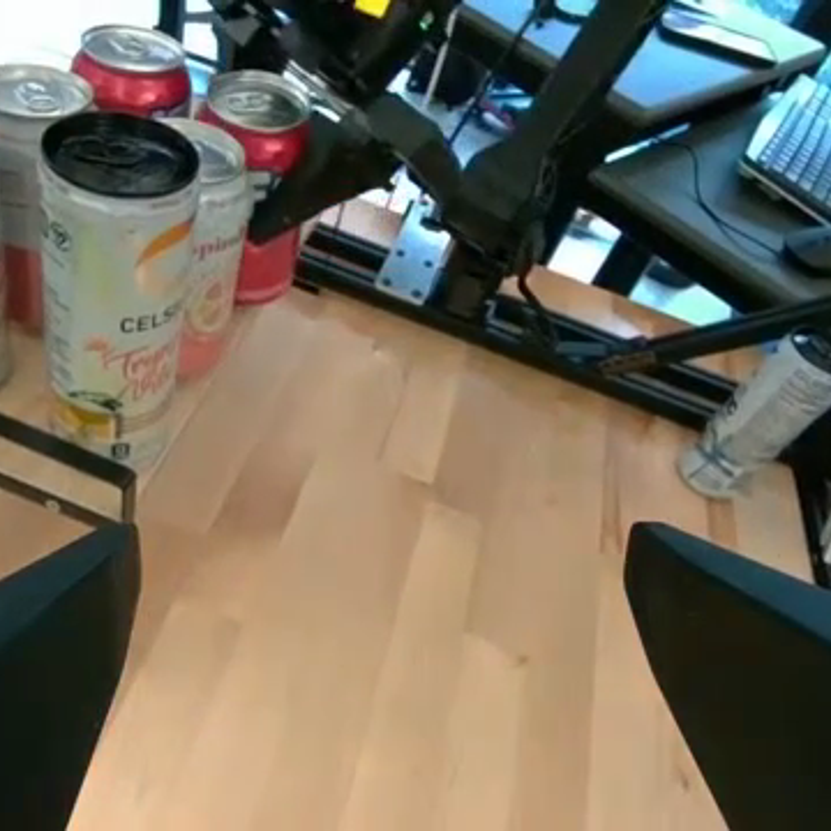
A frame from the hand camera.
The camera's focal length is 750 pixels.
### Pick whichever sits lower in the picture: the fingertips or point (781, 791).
point (781, 791)

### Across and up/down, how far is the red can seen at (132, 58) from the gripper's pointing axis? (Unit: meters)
left 0.093; up 0.097

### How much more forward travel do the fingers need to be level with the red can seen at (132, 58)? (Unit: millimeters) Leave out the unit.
288

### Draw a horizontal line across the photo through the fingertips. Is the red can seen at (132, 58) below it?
no

